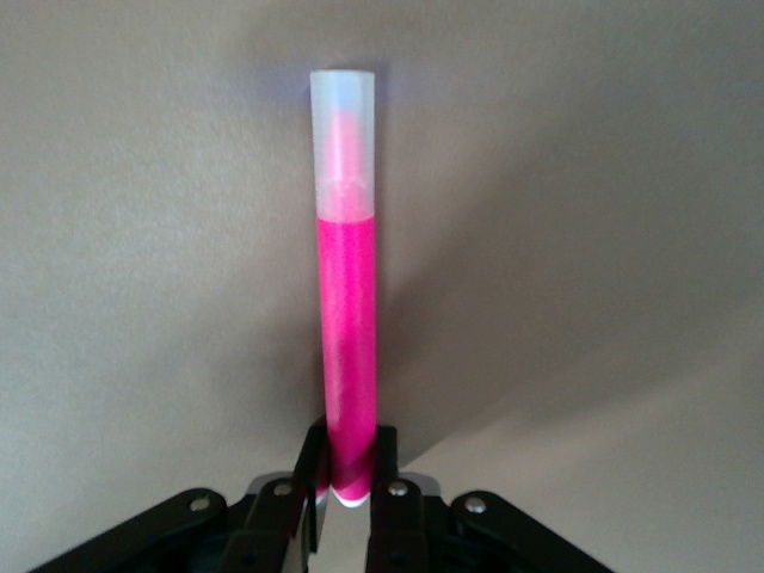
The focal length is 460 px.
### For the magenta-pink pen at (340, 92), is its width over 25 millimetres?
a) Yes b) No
b)

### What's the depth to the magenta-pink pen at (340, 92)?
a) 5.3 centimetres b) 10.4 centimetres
b)

